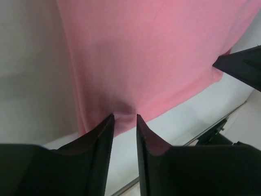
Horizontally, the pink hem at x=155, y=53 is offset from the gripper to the right.
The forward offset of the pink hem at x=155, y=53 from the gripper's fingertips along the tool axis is 0.03 metres.
